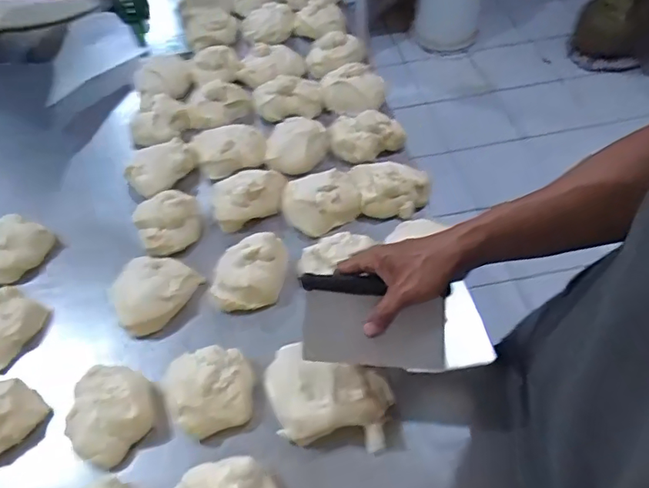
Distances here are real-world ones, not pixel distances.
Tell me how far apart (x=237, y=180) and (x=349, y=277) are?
11.52 inches

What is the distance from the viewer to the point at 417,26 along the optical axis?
2255 mm

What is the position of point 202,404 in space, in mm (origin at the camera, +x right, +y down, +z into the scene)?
(-143, 187, 589)

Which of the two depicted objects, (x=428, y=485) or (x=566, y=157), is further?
(x=566, y=157)

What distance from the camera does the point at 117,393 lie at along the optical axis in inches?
22.91

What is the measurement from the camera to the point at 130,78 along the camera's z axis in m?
1.04

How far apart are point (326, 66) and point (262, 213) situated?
0.38 metres

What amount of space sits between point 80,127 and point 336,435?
0.82 metres

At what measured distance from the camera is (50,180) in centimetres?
85.5

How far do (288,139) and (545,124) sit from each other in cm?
175.4

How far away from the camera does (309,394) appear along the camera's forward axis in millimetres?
577

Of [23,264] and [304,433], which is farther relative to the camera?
[23,264]

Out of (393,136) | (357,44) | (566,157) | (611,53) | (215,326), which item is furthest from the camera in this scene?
(611,53)

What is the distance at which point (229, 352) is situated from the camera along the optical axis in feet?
2.05

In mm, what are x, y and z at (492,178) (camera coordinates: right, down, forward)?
(704, -277, 2184)

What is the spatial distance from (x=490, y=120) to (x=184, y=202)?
70.84 inches

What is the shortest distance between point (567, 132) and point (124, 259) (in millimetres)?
1996

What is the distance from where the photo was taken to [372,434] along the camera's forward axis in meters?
0.58

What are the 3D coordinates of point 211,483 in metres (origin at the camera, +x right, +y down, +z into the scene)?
(-0.116, 0.245, 0.517)

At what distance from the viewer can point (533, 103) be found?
2279 millimetres

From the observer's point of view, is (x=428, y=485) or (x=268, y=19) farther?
(x=268, y=19)

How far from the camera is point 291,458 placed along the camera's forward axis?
1.868 ft

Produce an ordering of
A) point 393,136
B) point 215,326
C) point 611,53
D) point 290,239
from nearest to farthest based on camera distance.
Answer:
point 215,326 < point 290,239 < point 393,136 < point 611,53
